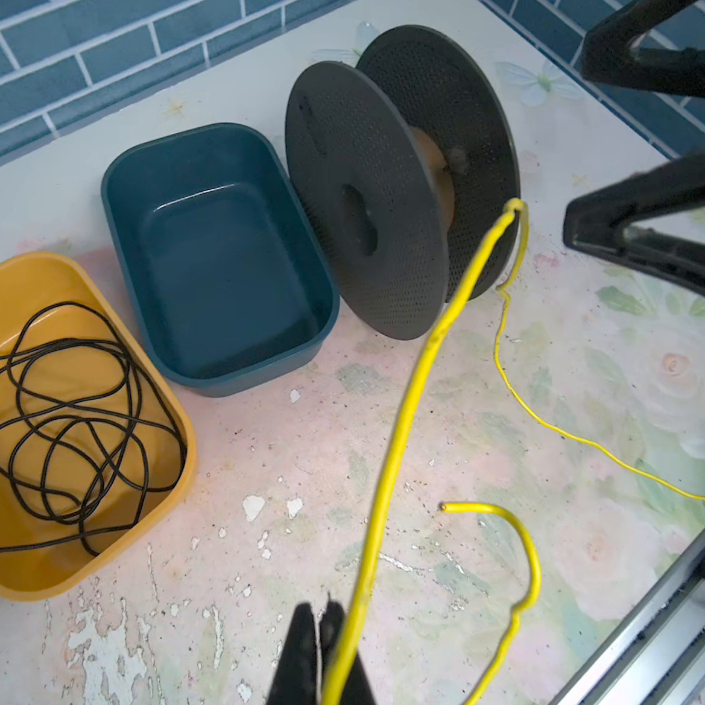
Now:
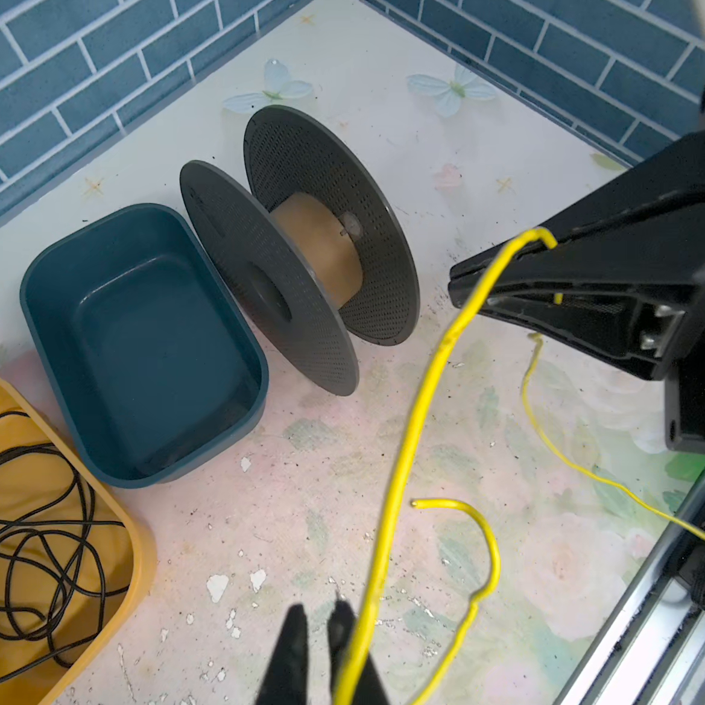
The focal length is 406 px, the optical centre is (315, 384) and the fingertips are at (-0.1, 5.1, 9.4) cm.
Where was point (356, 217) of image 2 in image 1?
[466, 153]
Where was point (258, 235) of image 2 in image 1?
[374, 146]
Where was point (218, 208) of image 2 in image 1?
[331, 118]
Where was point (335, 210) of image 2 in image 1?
[443, 144]
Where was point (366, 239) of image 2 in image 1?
[470, 179]
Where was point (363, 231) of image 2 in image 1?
[469, 170]
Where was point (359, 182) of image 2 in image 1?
[484, 110]
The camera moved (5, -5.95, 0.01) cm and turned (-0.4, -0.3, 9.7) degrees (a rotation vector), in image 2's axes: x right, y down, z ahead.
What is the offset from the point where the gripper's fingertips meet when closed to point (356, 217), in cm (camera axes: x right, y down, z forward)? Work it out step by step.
Same point in image 1: (466, 153)
Lens distortion: small
With the camera's turn undone = (466, 153) rotated by (0.4, 0.3, -9.7) degrees = (427, 126)
Parallax in y = 126 − 217 = -91 px
Pixels from centre = 126 − 384 = -258 px
Depth = (focal length × move down − pixels from centre × move ahead) / parallax = (406 × (-5.95) − (-258) × 0.01) / (-91) = (-2415.7 − (-2.58)) / (-91) = -2413.12 / (-91) = 26.5 cm
Right of the camera ≈ 2.7 cm
Down from the camera ≈ -10.3 cm
From the fingertips = (right, down, depth) − fingertips = (2.7, -10.3, 26.5) − (-0.1, 5.1, 9.4) = (2.8, -15.4, 17.1) cm
Between the fingers? no
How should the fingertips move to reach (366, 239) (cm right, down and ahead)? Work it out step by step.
Same point in image 1: (470, 179)
Lens distortion: small
With the camera's turn undone = (470, 179) rotated by (0.4, 0.3, -9.7) degrees = (436, 152)
Parallax in y = 152 − 239 = -87 px
Pixels from centre = 152 − 384 = -232 px
Depth = (focal length × move down − pixels from centre × move ahead) / parallax = (406 × (-5.95) − (-232) × 0.01) / (-87) = (-2415.7 − (-2.32)) / (-87) = -2413.38 / (-87) = 27.7 cm
Right of the camera ≈ 3.5 cm
Down from the camera ≈ -9.3 cm
From the fingertips = (right, down, depth) − fingertips = (3.5, -9.3, 27.7) − (-0.1, 5.1, 9.4) = (3.6, -14.4, 18.3) cm
Between the fingers? no
